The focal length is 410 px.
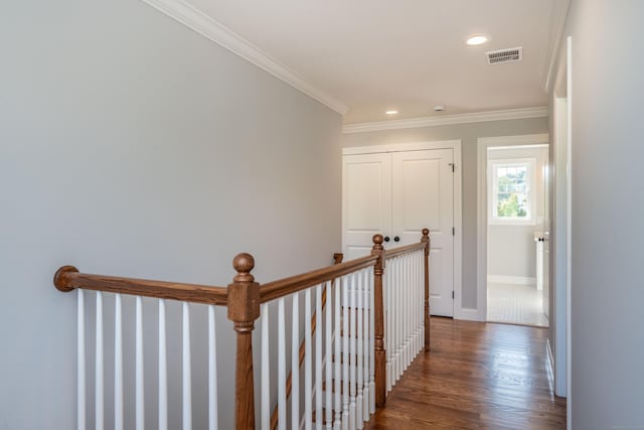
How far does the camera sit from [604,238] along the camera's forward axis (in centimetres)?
129

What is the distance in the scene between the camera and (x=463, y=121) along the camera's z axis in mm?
4785

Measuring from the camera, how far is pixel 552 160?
10.3ft

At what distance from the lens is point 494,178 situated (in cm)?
722

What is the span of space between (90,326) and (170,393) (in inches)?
26.9

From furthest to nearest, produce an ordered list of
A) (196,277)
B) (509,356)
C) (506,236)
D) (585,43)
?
(506,236) → (509,356) → (196,277) → (585,43)

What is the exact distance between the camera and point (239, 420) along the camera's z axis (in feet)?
4.37

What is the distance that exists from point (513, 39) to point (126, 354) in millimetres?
2937

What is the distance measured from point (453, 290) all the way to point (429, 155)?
5.35 ft

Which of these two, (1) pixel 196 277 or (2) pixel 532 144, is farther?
(2) pixel 532 144

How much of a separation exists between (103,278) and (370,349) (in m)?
1.75

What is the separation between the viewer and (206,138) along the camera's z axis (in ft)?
8.23

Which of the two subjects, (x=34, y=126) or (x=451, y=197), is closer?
(x=34, y=126)

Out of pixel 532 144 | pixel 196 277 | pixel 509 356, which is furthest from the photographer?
pixel 532 144

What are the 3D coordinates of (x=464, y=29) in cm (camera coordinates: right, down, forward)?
(89, -115, 256)

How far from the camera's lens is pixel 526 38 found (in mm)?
2689

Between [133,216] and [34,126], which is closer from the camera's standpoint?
[34,126]

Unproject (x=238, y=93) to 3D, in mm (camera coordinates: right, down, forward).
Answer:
(-569, -834, 2818)

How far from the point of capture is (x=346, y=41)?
2758 mm

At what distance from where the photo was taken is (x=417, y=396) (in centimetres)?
281

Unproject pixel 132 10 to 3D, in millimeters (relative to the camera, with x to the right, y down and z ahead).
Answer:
(-926, -997, 2008)

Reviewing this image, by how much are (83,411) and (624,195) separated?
204cm

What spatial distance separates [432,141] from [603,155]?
12.1ft
